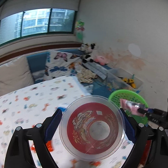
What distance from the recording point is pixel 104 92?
95.5 cm

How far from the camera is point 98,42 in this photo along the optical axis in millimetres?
1261

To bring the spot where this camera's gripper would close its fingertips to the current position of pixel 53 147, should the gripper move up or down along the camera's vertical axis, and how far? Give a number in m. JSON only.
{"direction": "down", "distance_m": 0.184}

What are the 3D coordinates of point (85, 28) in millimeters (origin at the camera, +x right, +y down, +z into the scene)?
(3, -1187, 1415)

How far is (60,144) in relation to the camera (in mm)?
219

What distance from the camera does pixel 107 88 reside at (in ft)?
3.32

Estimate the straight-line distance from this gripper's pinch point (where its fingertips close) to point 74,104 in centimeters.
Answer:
3.0

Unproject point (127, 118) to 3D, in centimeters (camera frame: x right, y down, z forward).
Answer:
(5.2, 4.1, 7.9)

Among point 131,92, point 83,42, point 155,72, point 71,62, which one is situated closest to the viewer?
point 131,92

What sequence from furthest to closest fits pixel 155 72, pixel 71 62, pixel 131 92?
pixel 71 62 → pixel 155 72 → pixel 131 92

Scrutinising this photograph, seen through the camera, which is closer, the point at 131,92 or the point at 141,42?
the point at 131,92

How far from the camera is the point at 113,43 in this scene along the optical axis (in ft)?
3.40

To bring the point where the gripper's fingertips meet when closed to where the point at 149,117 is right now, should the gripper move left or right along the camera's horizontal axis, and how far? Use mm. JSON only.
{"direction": "right", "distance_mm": 191}

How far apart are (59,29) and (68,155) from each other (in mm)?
2197

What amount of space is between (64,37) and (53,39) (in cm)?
28.9

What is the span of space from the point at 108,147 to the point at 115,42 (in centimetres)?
124.5

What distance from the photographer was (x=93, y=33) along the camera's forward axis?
1.28m

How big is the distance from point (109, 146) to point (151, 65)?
1.01 m

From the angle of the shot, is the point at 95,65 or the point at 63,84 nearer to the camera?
the point at 63,84

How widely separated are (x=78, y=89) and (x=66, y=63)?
30.48 inches

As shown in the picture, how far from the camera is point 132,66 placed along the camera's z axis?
889 mm

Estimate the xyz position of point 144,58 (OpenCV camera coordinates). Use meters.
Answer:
(0.719, -0.327, 0.724)

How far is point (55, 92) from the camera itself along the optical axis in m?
0.45

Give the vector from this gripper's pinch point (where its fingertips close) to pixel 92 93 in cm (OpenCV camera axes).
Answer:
(8.9, 6.6, 80.0)

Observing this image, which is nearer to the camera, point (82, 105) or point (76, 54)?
point (82, 105)

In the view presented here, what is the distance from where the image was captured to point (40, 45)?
126.9cm

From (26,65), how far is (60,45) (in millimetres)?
763
